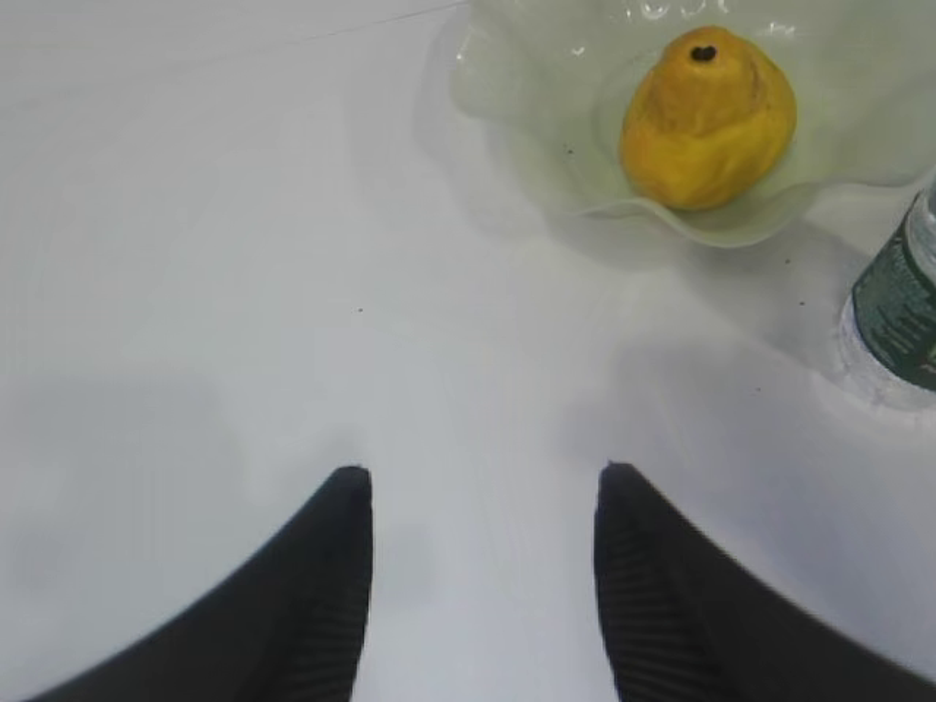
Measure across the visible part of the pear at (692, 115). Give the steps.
Actual size: about 6.7 cm
Endpoints: (644, 80), (769, 172)
Apparent size = sqrt((769 - 644)^2 + (172 - 80)^2) = 155 px
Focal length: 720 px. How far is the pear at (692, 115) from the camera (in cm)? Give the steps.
Depth = focal length * actual size / apparent size = 720 * 6.7 / 155 = 31.1 cm
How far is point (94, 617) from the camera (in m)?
0.30
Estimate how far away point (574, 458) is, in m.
0.30
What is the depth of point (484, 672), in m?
0.27
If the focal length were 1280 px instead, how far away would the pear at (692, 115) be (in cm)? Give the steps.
Depth = focal length * actual size / apparent size = 1280 * 6.7 / 155 = 55.3 cm
